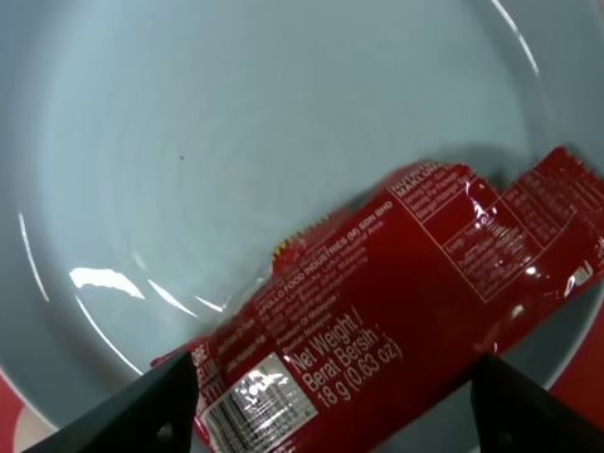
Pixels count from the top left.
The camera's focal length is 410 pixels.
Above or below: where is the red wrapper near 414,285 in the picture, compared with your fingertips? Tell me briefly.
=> In the picture, the red wrapper near 414,285 is above the fingertips.
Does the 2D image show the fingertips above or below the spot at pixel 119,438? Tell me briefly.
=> The fingertips appear above the spot at pixel 119,438 in the 2D image.
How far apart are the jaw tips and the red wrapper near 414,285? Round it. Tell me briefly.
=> Around 3 cm to the red wrapper near 414,285.
